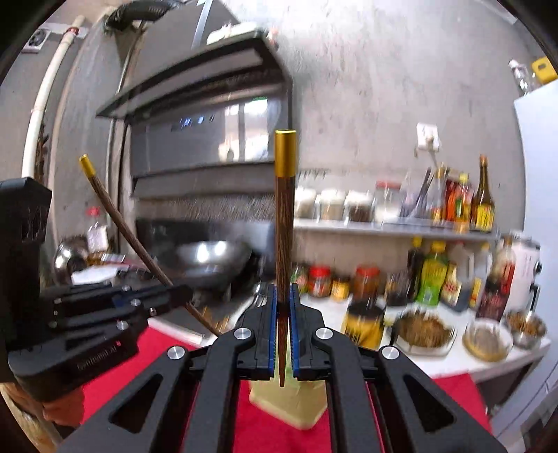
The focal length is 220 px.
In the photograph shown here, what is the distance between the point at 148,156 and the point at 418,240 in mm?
1238

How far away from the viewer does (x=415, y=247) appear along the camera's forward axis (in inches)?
25.73

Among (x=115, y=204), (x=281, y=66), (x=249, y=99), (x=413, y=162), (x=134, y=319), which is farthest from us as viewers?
(x=115, y=204)

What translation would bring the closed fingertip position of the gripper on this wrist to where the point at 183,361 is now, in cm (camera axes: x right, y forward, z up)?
(-3.5, -6.8, -0.7)

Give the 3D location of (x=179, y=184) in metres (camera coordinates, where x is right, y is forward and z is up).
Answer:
(-0.460, 0.875, 0.245)

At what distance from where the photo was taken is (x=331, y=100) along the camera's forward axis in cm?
65.6

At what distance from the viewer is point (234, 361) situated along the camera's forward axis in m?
0.06

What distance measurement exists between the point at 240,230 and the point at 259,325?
0.79 meters

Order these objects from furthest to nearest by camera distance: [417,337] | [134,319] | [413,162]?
[413,162] > [417,337] > [134,319]

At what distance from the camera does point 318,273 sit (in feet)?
2.43

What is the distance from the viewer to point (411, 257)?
65.3 centimetres

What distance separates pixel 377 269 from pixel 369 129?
1.621 feet

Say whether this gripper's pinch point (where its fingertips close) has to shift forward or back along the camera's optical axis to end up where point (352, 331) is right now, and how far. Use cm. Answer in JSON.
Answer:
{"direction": "forward", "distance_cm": 27.7}

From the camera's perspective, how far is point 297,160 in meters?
0.74

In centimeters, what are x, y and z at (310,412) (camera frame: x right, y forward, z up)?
(4.7, 25.7, -27.7)

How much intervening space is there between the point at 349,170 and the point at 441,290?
1.860 feet

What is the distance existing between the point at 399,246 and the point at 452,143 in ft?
1.50

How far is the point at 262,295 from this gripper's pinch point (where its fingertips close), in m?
0.64

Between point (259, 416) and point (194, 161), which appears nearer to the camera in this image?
point (259, 416)

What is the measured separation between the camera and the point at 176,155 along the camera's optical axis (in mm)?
823

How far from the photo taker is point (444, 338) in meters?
0.41

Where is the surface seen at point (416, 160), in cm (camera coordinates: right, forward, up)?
(47.8, 61.5, 27.5)

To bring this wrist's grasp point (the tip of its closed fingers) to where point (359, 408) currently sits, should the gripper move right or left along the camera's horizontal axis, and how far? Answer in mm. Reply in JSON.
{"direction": "right", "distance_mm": 21}

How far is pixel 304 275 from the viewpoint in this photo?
76.2cm

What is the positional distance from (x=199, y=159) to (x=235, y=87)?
32.4 cm

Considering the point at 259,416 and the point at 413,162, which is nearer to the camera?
the point at 259,416

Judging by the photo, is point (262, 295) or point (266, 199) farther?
point (266, 199)
